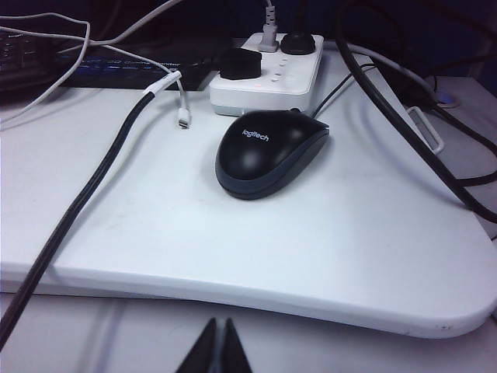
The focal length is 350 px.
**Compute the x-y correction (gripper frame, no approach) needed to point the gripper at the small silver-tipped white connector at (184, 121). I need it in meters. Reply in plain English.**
Aligning the claw with the small silver-tipped white connector at (184, 121) in the gripper's own frame takes 0.056 m to the left and 0.032 m down.

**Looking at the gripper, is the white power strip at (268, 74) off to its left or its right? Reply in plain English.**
To reach the white power strip at (268, 74), the hand has to go right.

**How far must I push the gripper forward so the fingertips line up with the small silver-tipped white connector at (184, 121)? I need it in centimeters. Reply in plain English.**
The small silver-tipped white connector at (184, 121) lies ahead of the gripper tips, along the gripper axis, by 22.9 cm.

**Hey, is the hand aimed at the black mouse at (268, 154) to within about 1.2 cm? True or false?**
False

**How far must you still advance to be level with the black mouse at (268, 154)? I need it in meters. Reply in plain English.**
The remaining forward travel before the fingers are even with the black mouse at (268, 154) is 0.140 m.

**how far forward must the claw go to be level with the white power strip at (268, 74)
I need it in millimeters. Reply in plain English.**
The approach-axis offset between the TCP and the white power strip at (268, 74) is 273 mm.

